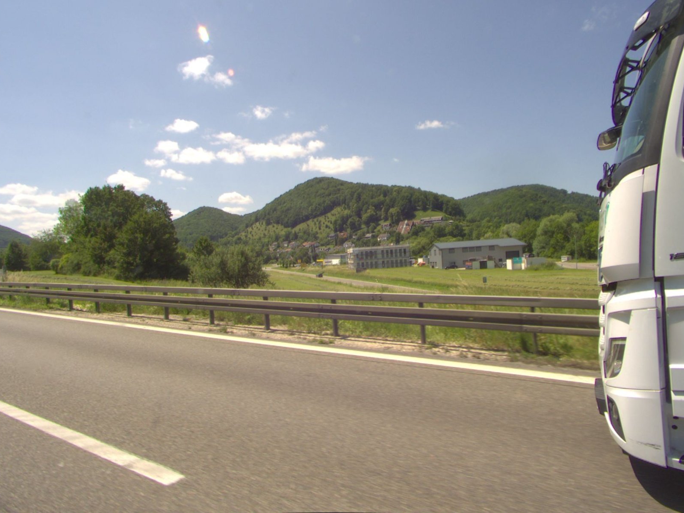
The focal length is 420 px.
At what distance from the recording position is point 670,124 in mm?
2805

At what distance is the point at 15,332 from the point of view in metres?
9.91

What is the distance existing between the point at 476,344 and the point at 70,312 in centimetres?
1362

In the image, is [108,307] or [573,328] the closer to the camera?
[573,328]

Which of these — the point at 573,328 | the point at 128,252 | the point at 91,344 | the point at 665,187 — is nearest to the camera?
the point at 665,187

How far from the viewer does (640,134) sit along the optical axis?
14.8 ft

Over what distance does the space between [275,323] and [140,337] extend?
3.27 metres

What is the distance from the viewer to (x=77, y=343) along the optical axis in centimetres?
851

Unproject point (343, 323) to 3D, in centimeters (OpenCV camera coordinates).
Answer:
(1, 157, 1015)

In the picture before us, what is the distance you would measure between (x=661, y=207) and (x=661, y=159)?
33 cm

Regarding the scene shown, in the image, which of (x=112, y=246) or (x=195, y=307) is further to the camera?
(x=112, y=246)

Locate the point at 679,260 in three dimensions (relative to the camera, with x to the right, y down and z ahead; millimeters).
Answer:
(2080, 23, 2656)

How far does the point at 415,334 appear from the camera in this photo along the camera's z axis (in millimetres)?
9218

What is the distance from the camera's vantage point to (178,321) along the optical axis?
39.2 ft

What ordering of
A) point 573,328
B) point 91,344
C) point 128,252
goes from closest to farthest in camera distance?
point 573,328 < point 91,344 < point 128,252

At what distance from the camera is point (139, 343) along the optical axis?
28.0 ft

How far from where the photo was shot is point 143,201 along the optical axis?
7513 centimetres

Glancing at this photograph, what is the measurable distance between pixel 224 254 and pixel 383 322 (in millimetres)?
50890

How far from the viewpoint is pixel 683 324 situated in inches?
102

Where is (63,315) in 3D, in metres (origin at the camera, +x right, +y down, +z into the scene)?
(-9.10, 1.84, 13.41)

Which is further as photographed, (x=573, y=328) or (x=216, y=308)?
(x=216, y=308)

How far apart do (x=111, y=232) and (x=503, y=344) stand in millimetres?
68441

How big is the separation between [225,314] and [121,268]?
181ft
